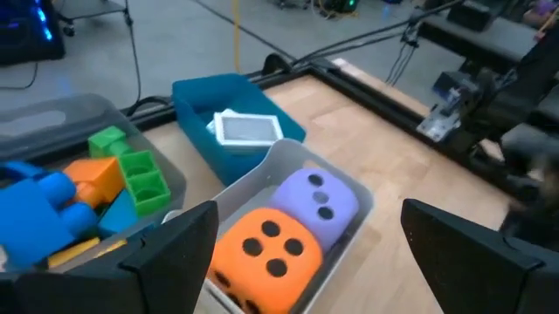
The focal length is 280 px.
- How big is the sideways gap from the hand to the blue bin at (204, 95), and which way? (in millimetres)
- left: 137 mm
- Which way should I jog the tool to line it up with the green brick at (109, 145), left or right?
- left
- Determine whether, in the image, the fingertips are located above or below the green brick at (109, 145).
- below
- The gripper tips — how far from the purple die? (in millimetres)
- 182 mm
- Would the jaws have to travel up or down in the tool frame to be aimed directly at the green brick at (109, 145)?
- down
